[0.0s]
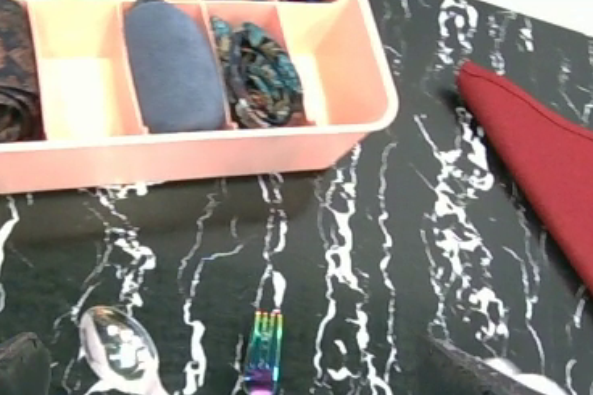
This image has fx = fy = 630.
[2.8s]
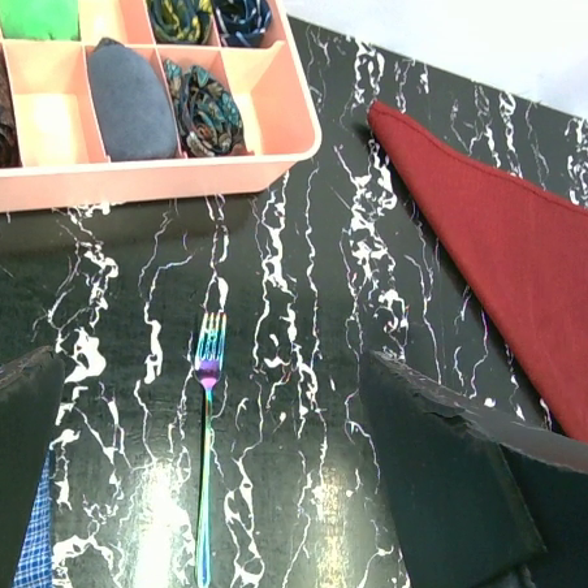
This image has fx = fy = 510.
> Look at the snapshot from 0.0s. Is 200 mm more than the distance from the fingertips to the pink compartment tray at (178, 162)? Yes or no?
No.
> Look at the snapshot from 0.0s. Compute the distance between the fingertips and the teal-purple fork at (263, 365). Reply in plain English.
The distance separating the teal-purple fork at (263, 365) from the fingertips is 301 mm.
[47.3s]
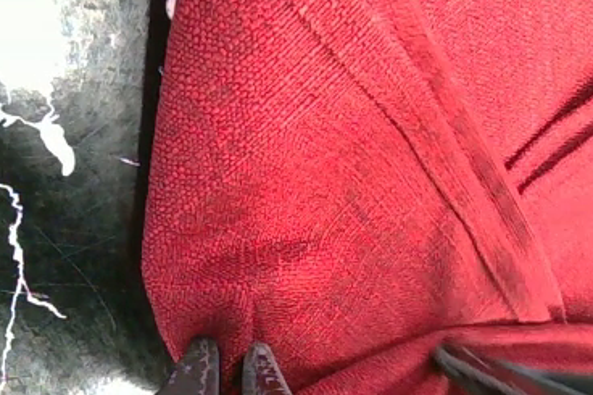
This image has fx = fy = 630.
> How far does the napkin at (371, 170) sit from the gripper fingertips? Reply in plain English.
The napkin at (371, 170) sits 55 mm from the gripper's fingertips.
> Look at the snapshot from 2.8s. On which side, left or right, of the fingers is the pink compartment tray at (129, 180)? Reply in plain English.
To line up with the pink compartment tray at (129, 180), the gripper must shift left.
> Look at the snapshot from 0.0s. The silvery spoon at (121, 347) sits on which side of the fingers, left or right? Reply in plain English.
Relative to my fingers, the silvery spoon at (121, 347) is on my left.
